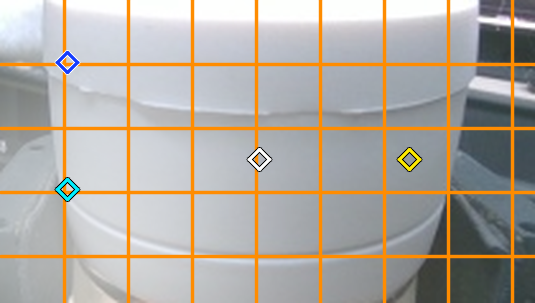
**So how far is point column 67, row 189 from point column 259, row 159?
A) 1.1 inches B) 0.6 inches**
A

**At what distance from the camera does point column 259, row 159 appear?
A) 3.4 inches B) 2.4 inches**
B

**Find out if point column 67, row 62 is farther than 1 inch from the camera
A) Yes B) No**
A

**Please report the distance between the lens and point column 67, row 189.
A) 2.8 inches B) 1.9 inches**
A

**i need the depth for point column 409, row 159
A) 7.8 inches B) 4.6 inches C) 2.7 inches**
C

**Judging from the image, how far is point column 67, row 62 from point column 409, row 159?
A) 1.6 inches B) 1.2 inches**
A

